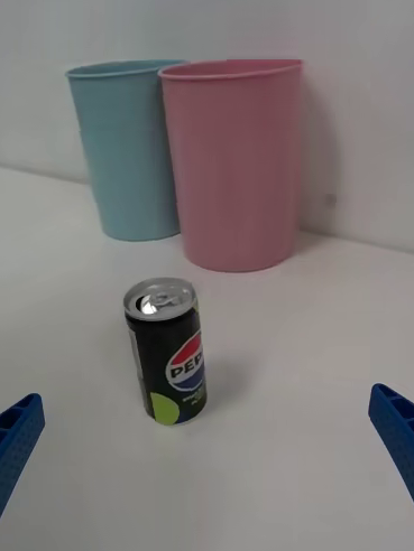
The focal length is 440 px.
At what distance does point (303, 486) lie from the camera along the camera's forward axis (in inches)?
11.33

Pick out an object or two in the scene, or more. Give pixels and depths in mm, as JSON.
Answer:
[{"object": "can", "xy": [168, 352], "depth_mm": 302}]

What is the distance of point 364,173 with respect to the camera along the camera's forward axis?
0.543 meters

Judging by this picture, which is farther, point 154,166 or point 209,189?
point 154,166

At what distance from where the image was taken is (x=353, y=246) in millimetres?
570

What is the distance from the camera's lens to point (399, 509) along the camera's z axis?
0.270 metres

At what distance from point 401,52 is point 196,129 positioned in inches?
9.15

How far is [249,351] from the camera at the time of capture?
0.409 metres

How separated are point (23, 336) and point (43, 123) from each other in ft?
1.886

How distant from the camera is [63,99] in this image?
0.803 metres

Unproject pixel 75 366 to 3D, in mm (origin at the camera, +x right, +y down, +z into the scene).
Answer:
(-121, 84, 404)

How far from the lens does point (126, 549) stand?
0.260 meters

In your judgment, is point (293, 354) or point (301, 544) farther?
point (293, 354)

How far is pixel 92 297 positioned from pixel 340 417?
0.300m

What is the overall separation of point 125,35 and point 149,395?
0.569 m

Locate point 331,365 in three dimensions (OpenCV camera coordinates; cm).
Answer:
(10.8, 7.9, 38.4)

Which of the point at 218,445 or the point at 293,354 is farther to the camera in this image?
the point at 293,354

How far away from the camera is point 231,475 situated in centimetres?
29.8
